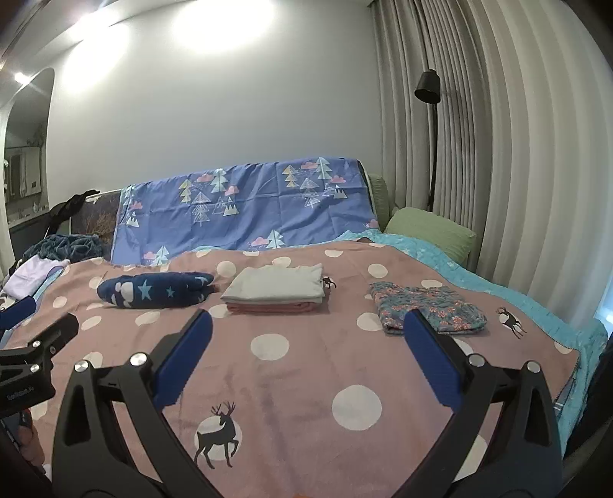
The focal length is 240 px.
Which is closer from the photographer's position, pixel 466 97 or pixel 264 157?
pixel 466 97

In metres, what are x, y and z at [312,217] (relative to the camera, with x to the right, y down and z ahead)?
(0.033, -0.137, 1.280)

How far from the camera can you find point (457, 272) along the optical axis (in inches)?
29.80

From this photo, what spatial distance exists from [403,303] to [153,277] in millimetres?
651

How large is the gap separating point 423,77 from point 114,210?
182.1 centimetres

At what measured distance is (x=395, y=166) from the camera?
1.550 m

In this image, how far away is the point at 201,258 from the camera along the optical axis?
0.855 metres

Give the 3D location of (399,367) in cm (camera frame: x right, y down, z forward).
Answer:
(15.5, 20.7, 33.1)

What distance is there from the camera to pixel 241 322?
47.2 cm

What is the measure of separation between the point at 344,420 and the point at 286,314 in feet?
0.925

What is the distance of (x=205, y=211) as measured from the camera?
3.849ft

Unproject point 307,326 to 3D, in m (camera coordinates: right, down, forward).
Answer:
(0.004, 0.169, 0.457)

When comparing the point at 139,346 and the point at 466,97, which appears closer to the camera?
the point at 139,346

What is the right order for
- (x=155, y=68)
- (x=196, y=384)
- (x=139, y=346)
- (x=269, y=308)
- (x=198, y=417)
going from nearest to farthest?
1. (x=198, y=417)
2. (x=196, y=384)
3. (x=139, y=346)
4. (x=269, y=308)
5. (x=155, y=68)

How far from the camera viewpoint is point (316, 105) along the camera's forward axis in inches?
55.77

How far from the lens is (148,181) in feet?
3.718

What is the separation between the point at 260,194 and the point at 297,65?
988 mm

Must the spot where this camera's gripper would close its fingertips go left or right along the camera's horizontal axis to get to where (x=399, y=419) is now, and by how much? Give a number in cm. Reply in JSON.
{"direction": "right", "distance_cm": 12.8}

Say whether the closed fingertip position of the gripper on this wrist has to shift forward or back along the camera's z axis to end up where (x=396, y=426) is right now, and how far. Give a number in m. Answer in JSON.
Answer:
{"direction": "forward", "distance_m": 0.099}

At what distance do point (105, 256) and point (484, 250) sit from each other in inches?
81.79

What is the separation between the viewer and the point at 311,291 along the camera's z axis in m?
0.525

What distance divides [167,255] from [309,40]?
1722mm

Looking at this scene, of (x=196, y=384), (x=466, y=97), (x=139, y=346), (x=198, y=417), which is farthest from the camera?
(x=466, y=97)

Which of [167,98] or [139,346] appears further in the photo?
[167,98]

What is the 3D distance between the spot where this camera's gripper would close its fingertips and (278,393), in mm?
255

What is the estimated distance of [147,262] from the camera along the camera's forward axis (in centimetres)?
97.1

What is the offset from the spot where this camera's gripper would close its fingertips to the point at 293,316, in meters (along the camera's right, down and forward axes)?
(-0.028, 0.122, 0.361)
